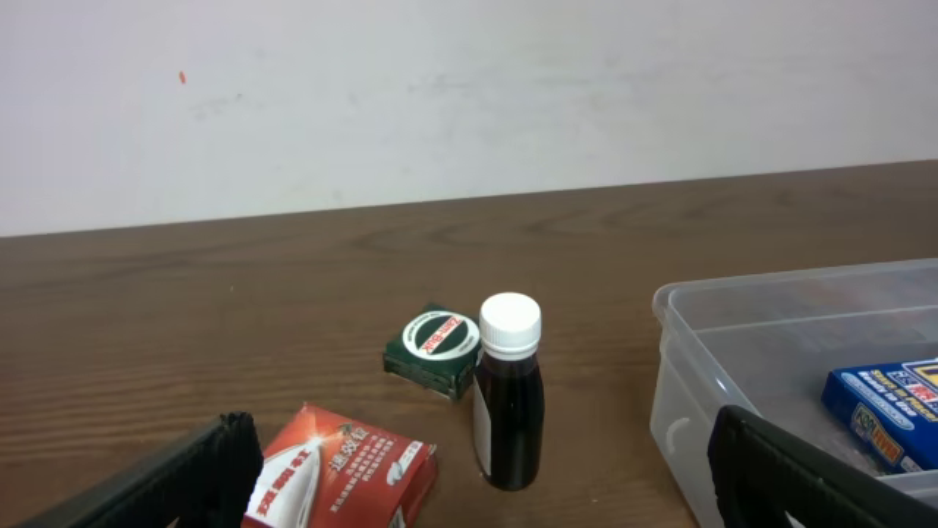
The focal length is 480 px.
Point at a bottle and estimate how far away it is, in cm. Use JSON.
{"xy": [509, 387], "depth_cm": 23.5}
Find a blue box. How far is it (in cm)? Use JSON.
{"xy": [881, 396], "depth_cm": 26.9}
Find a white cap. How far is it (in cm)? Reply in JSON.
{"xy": [509, 317], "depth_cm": 22.5}
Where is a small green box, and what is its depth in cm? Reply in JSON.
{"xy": [431, 352], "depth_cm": 33.5}
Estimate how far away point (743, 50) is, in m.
0.570
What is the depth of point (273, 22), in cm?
48.5
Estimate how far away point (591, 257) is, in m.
0.490
